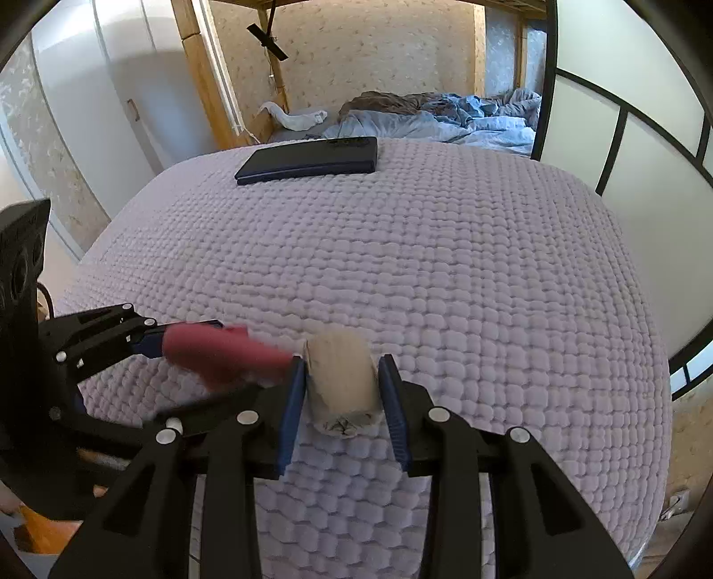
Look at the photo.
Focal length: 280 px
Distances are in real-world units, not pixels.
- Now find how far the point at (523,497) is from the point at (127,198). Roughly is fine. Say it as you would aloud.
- one thousand three hundred sixty-seven millimetres
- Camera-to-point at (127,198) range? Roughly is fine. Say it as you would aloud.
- eight hundred sixty-one millimetres
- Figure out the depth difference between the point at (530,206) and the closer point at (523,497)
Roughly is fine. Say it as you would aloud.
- one hundred fifty millimetres
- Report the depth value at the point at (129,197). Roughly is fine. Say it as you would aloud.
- eight hundred seventy-one millimetres
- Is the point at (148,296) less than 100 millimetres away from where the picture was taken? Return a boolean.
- false
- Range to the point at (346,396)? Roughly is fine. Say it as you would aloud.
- one hundred five millimetres
